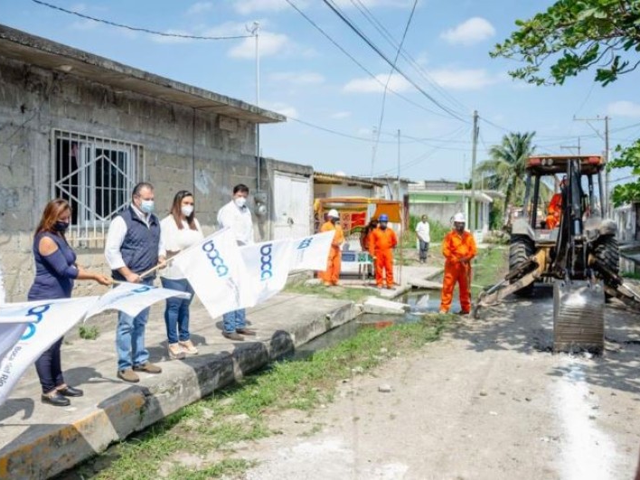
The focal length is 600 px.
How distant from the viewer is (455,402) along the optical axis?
5.64 metres

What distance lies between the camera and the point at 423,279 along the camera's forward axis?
15.8m

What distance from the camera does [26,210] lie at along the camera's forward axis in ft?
22.5

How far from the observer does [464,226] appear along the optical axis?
10030 mm

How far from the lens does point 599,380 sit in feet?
20.4

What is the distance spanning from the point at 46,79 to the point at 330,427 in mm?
5183

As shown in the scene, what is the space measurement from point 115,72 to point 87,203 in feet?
5.65

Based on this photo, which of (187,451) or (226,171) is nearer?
(187,451)

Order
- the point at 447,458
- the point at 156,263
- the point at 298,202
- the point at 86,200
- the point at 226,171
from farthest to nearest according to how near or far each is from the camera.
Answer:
1. the point at 298,202
2. the point at 226,171
3. the point at 86,200
4. the point at 156,263
5. the point at 447,458

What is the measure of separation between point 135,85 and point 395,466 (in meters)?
6.08

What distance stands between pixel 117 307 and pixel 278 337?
136 inches

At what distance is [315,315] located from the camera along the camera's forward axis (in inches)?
368

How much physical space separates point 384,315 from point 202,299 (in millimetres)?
5942

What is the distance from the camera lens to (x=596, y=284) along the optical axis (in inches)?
297

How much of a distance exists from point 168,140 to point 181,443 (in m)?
5.64

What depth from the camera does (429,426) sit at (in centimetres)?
503

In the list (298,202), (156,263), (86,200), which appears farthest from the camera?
(298,202)

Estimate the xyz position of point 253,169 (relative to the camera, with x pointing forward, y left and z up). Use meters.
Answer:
(11.71, 1.29, 1.37)

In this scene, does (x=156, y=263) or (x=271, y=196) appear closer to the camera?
(x=156, y=263)

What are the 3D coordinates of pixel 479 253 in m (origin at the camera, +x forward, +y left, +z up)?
(28.93, -7.71, -0.65)

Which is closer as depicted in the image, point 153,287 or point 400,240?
point 153,287

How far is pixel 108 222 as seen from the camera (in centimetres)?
814

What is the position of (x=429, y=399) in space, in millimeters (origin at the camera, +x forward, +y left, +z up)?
(5779, -1059, -1532)
